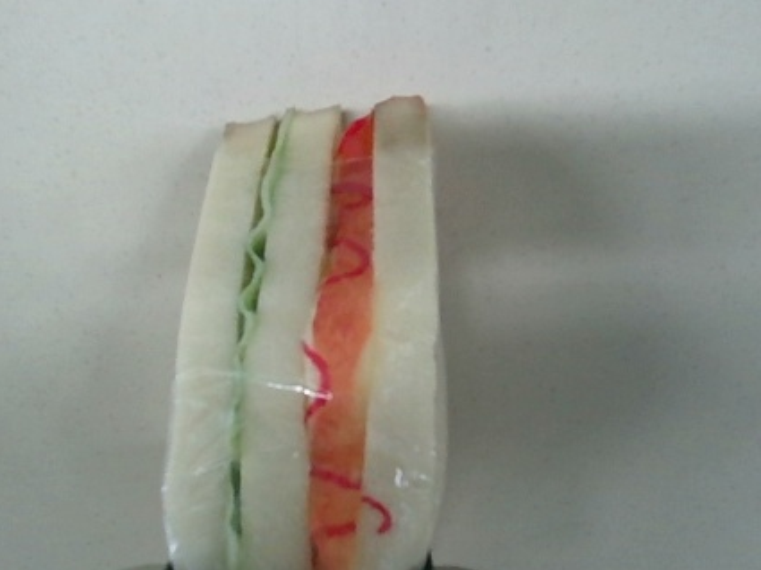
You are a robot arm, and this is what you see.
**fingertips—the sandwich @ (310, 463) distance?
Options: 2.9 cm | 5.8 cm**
5.8 cm

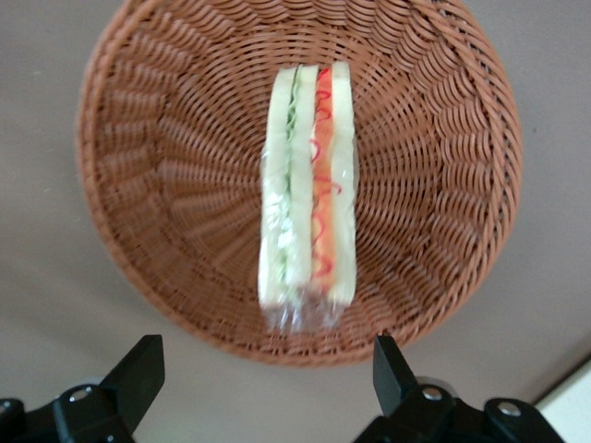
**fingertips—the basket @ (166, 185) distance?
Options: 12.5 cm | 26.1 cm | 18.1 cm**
18.1 cm

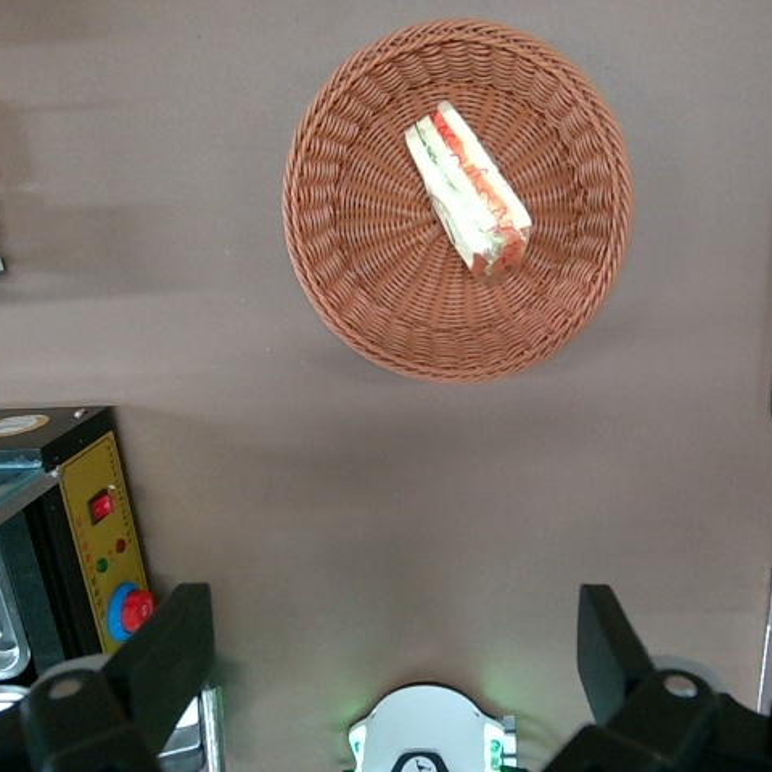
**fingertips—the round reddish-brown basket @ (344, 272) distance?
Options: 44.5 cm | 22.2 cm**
44.5 cm

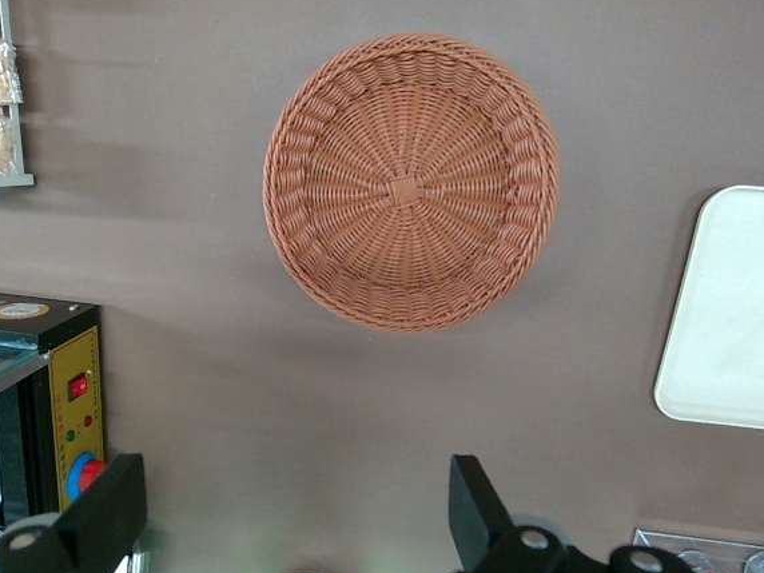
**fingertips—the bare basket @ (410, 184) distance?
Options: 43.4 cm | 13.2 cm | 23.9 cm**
43.4 cm

